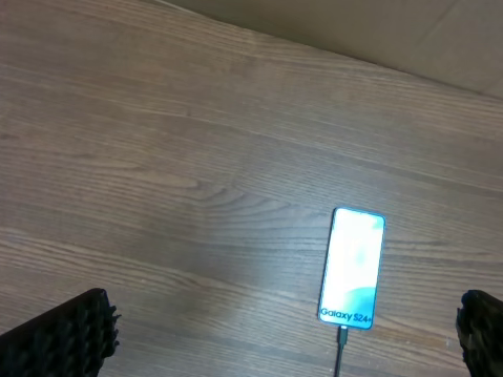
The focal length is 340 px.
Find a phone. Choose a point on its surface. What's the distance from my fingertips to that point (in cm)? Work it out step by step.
Where the fingertips would meet: pixel (273, 309), depth ≈ 9.5 cm
Phone: pixel (358, 226), depth ≈ 48.6 cm
Ahead = object depth − fingertip depth = 48.6 − 9.5 = 39.1 cm
Right of the fingertips ≈ 11.7 cm
Down from the fingertips ≈ 1.9 cm
Total distance = √(ahead² + right² + down²) = √(39.1² + 11.7² + 1.9²) = 40.9 cm
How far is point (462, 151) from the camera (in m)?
0.538
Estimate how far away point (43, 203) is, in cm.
44.7
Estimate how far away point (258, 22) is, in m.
0.521
